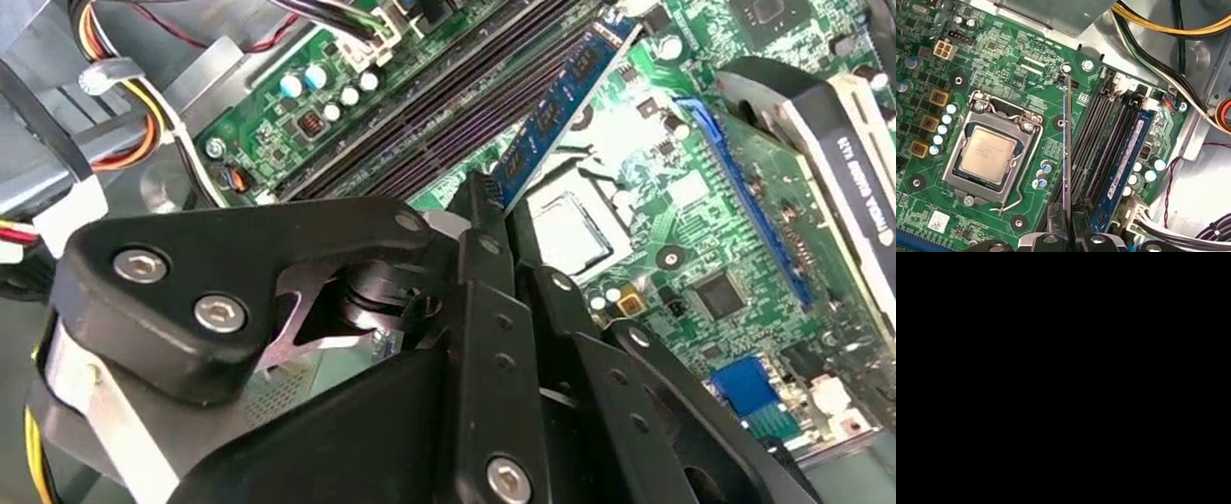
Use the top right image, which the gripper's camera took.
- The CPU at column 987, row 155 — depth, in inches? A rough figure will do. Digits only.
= 8
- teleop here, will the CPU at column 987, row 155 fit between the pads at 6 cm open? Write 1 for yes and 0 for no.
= 1
